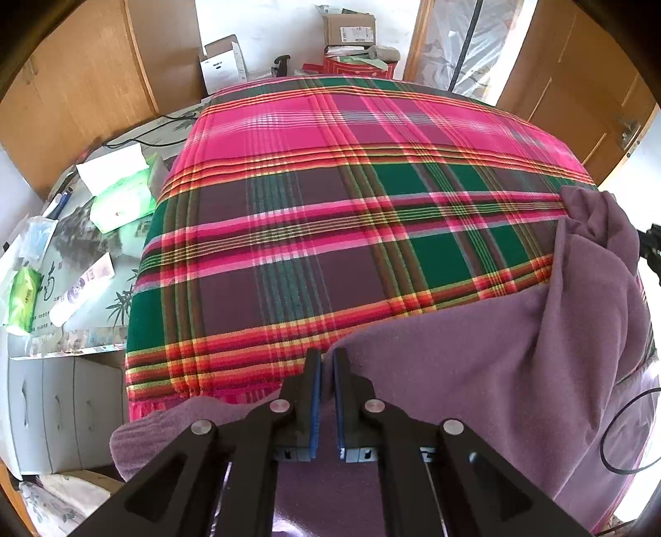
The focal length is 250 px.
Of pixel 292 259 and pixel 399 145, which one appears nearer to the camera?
pixel 292 259

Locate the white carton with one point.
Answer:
(223, 62)

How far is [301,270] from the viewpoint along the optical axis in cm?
14.8

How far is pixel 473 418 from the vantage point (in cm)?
10.6

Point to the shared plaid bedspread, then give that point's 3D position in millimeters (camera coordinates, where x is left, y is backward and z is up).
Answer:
(330,198), at (-2, -171, 64)

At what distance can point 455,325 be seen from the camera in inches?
5.06

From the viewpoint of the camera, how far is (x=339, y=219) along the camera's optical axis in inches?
6.45

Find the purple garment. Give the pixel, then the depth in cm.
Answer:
(474, 371), 11.8 cm

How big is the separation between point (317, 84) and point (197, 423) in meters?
0.368

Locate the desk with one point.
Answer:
[83, 313]

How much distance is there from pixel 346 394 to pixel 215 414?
2.54 inches

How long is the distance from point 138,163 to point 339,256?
0.335 m

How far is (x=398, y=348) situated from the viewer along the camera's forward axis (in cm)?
12.5

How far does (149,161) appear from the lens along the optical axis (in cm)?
27.6

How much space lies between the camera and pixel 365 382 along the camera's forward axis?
3.69 inches

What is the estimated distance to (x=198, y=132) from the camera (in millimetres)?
202

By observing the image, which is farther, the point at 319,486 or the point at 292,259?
the point at 292,259

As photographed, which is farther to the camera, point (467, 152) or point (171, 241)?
point (467, 152)

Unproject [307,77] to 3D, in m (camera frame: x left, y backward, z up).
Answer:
(0.030, -0.266, 0.304)

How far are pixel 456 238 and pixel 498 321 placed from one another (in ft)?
0.226

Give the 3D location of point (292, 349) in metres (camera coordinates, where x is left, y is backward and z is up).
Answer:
(0.019, -0.131, -0.031)
